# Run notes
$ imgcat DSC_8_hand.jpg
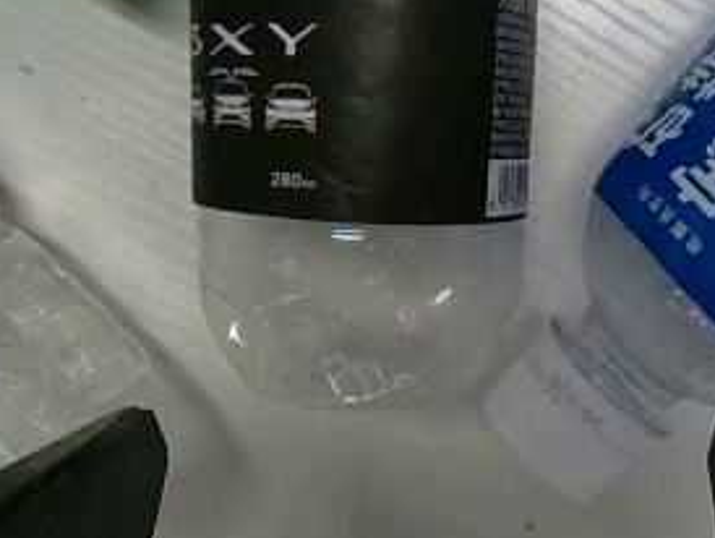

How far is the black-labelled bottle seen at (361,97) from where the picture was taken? 16.7 cm
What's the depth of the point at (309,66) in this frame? 16.8 cm
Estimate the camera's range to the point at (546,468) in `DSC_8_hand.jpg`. 19.3 cm
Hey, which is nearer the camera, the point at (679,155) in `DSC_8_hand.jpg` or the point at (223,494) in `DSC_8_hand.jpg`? The point at (679,155) in `DSC_8_hand.jpg`
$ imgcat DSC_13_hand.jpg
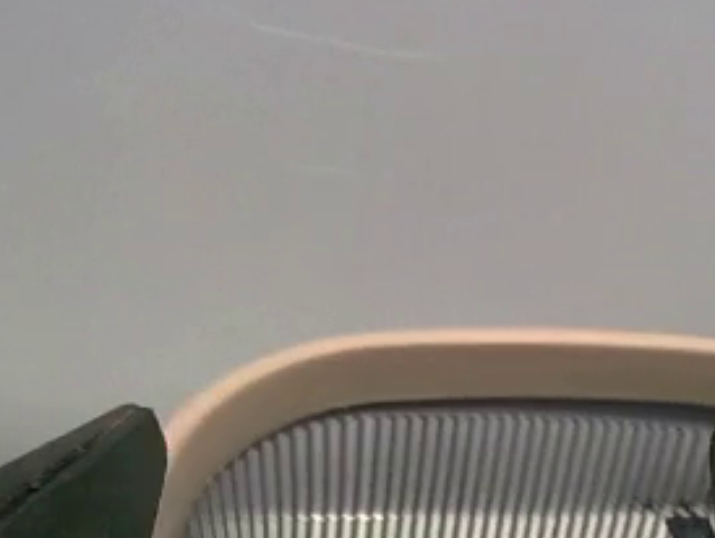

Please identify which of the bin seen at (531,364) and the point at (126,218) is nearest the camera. The bin seen at (531,364)
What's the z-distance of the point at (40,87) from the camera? 59.8 cm
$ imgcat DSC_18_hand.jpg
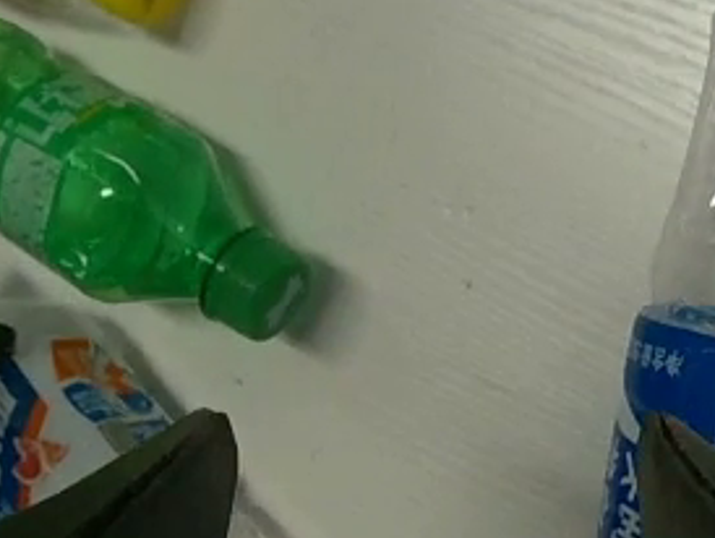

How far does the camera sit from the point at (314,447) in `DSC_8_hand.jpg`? 24.2 cm
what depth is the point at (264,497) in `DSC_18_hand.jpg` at 35.5 cm
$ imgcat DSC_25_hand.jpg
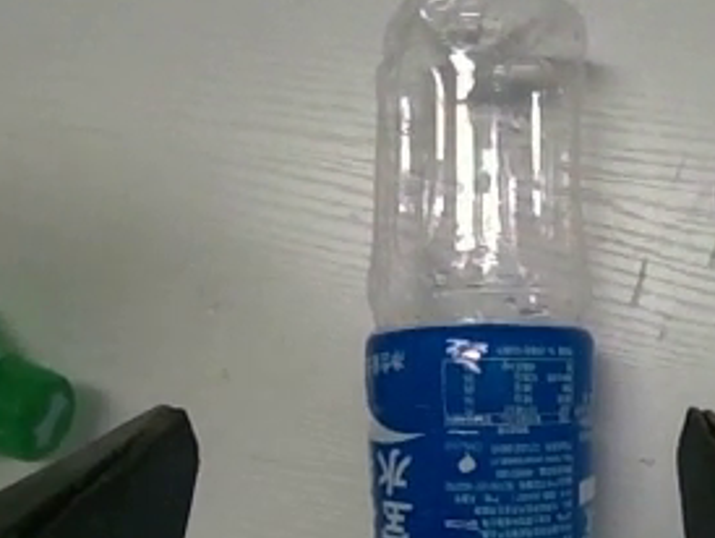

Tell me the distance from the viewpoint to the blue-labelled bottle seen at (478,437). 26.1 cm
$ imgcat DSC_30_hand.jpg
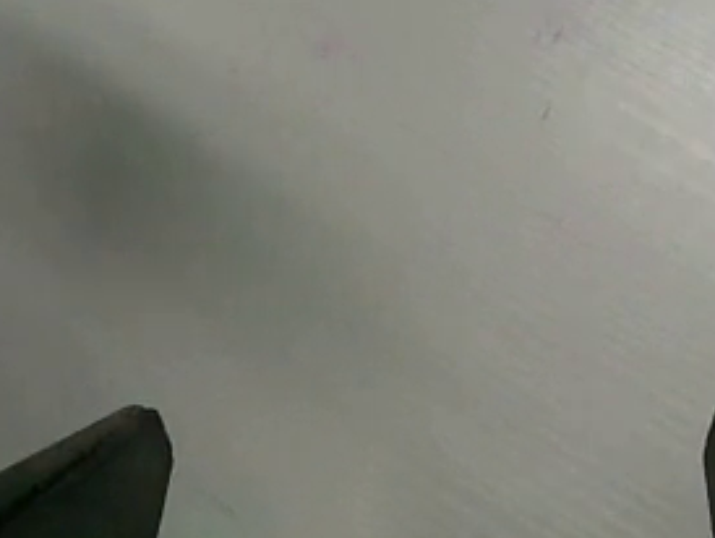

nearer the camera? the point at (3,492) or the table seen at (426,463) The point at (3,492)
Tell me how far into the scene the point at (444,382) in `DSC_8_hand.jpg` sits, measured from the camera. 18.9 cm
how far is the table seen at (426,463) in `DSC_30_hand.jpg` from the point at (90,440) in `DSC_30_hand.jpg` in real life 18.1 cm
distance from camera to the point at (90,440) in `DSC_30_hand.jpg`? 13.2 cm
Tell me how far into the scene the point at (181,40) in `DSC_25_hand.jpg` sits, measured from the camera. 37.4 cm
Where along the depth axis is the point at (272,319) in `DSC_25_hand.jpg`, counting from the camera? 34.9 cm
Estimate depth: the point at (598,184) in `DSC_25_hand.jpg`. 32.1 cm
